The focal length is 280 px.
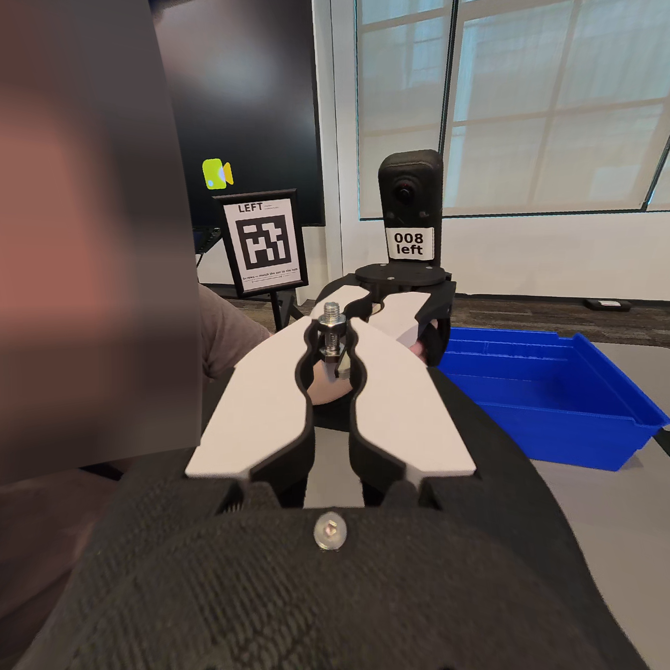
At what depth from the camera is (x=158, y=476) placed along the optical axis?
63mm

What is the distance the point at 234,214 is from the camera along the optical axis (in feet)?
2.727

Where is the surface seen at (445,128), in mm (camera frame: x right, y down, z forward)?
(909, -1704, 2320)

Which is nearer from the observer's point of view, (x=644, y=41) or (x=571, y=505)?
(x=571, y=505)

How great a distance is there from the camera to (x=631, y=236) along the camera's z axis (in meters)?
2.247

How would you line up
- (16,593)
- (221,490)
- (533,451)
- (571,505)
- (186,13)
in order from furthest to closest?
(186,13) > (533,451) > (571,505) > (16,593) > (221,490)

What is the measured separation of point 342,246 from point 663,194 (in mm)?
2544

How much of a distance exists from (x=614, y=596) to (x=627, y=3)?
10.600ft

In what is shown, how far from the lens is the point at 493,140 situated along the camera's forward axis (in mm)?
2273

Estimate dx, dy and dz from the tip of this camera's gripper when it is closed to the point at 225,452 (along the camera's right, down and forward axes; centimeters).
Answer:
(-2.5, 3.5, -7.7)

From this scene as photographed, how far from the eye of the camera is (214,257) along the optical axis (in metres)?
3.196

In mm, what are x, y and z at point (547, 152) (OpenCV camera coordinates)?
(1674, -1441, 2217)

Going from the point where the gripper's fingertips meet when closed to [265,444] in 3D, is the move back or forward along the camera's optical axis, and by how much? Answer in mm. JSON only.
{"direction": "back", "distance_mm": 75}

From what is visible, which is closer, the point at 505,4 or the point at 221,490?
the point at 221,490

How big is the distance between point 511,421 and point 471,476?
0.367m

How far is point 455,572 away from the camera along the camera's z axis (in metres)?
0.045

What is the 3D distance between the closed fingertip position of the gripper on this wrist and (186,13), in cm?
176.6

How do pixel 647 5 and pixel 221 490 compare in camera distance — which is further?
pixel 647 5

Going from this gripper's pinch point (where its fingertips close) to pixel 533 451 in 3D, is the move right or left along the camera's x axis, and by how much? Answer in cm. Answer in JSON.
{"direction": "right", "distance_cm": 27.3}

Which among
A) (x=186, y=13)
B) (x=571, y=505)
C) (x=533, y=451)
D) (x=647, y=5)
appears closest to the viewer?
(x=571, y=505)

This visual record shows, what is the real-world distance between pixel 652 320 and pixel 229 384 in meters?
3.295

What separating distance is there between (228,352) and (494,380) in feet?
1.609

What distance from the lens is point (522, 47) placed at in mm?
1999

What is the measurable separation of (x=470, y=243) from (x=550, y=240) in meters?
0.625

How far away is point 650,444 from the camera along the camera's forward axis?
403 mm

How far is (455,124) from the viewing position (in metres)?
2.288

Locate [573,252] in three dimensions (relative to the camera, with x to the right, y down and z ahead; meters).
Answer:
(2.038, -0.702, 2.402)
